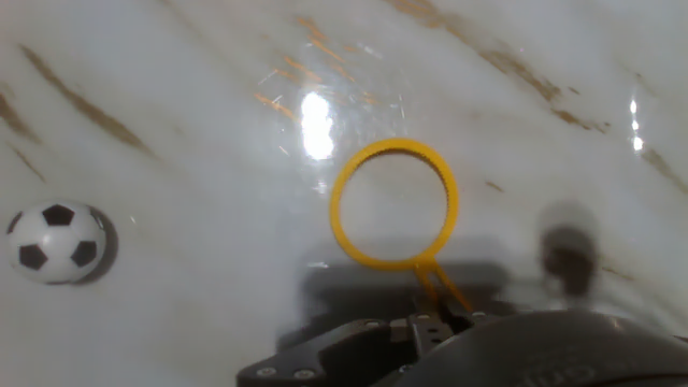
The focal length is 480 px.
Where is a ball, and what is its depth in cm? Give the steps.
Position in the image: (56, 230)
Endpoints: (53, 201), (61, 283)
Apparent size = √((61 - 53)² + (283 - 201)²) = 82 px
Actual size ≈ 3.2 cm
Distance = focal length · actual size / apparent size = 480 · 3.2 / 82 = 18.7 cm
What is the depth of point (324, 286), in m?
0.224
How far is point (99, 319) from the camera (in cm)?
21.9
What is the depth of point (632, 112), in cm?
23.1
